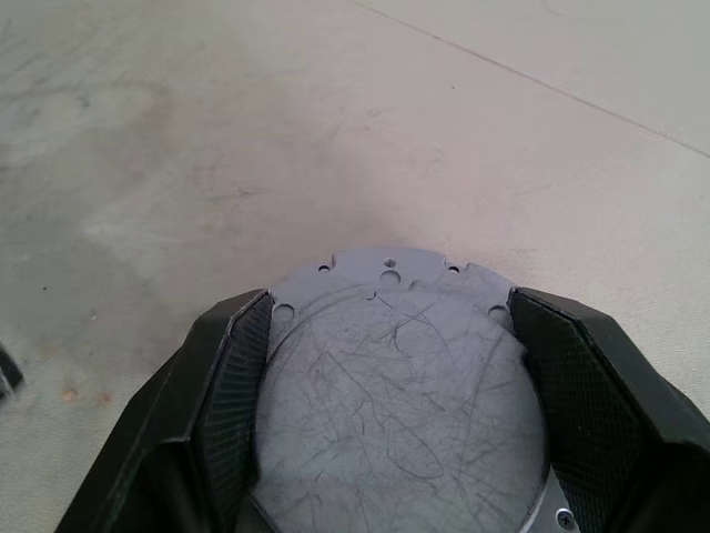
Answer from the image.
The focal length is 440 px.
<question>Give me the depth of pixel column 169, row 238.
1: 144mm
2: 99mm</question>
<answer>1</answer>
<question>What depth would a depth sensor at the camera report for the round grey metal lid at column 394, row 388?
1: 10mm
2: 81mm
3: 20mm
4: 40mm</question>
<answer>2</answer>
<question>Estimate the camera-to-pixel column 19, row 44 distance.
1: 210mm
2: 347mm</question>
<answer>1</answer>
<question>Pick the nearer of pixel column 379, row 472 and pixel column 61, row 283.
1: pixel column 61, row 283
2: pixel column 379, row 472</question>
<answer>2</answer>
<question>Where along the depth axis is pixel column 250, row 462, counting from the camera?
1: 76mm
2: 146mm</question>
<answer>1</answer>
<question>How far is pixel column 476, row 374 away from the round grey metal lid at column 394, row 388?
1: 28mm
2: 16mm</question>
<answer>2</answer>
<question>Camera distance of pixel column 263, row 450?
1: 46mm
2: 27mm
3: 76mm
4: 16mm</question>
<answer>3</answer>
